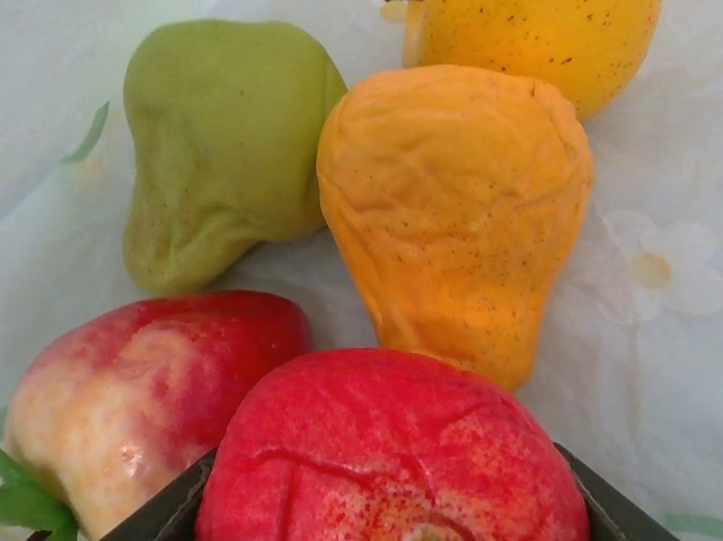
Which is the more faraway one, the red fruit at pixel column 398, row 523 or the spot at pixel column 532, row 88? The spot at pixel column 532, row 88.
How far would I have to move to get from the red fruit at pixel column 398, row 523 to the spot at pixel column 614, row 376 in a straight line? Approx. 86 mm.
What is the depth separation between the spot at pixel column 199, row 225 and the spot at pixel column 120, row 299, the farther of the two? Approx. 32 mm.
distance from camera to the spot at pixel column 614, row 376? Approx. 128 mm.
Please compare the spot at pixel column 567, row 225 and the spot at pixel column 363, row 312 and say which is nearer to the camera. The spot at pixel column 567, row 225.
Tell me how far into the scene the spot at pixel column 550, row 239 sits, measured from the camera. Approx. 109 mm.
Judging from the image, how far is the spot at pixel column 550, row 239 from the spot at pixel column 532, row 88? Approx. 32 mm.
